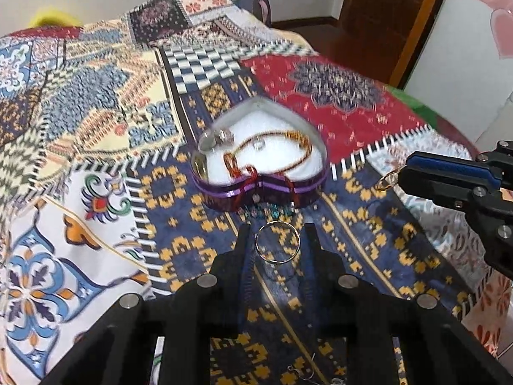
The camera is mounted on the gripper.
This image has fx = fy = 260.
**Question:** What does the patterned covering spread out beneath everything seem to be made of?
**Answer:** Printed fabric

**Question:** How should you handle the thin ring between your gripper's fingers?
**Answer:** Grip it lightly so that the thin band doesn't bend or slip.

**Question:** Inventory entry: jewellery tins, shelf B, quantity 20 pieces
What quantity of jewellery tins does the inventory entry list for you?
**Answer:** The entry lists 20 pieces.

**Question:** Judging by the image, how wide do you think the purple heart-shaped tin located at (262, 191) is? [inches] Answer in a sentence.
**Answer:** My estimate is 3.9 inches.

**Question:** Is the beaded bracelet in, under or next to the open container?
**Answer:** In

